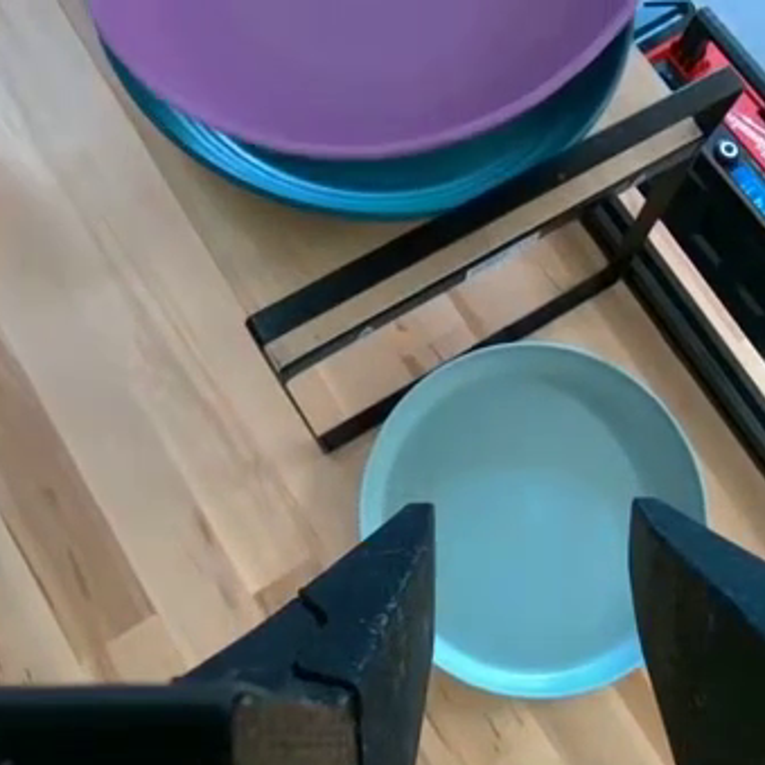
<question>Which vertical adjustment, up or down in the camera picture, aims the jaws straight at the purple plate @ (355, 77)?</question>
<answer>up</answer>
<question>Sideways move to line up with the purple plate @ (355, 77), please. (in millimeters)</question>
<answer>left: 55 millimeters</answer>
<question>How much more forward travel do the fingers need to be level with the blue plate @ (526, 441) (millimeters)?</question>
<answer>286 millimeters</answer>
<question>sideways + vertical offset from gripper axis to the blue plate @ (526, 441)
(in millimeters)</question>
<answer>right: 22 millimeters, down: 108 millimeters</answer>
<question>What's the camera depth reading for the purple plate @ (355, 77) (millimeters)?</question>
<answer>288 millimeters</answer>
